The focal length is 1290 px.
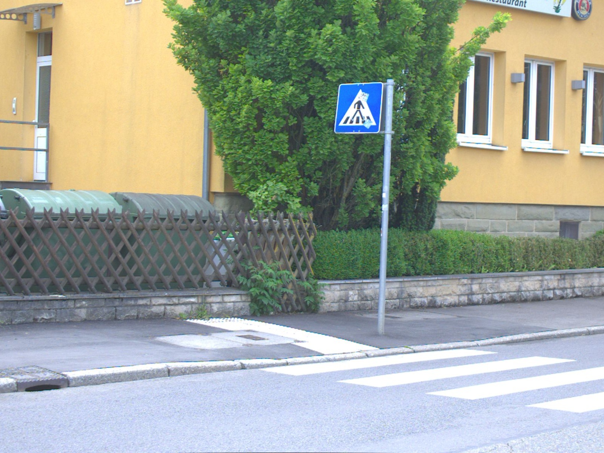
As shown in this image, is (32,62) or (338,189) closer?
(338,189)

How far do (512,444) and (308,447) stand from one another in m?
1.45

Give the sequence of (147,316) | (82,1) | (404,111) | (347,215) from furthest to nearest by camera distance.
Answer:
(82,1), (347,215), (404,111), (147,316)

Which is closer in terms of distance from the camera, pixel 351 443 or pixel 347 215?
pixel 351 443

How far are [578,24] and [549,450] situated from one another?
1511 centimetres

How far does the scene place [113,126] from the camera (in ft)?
68.1

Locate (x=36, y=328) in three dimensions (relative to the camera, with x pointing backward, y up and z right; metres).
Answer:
(-13.48, -1.07, -2.78)

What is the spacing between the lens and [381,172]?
18171 mm

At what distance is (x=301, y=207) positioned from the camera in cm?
1690

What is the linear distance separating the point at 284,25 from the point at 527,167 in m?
7.12

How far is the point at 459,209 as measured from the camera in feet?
69.1

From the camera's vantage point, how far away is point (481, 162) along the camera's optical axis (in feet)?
69.8

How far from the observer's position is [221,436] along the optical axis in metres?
8.94

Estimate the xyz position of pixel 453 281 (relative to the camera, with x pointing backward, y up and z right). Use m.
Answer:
(-18.77, -0.78, 2.19)

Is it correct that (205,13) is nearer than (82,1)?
Yes

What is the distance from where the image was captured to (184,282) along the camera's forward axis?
15139 mm

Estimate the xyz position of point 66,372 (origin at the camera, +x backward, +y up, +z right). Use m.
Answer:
(-11.31, -1.27, -2.06)

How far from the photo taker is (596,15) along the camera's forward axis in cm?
2284

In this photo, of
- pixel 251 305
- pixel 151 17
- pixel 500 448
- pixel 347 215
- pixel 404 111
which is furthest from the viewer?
pixel 151 17

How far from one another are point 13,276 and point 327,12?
17.3 ft

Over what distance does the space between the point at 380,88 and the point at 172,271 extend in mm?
3218

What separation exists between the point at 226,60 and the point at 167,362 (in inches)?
251

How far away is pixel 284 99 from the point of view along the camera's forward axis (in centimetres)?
1636
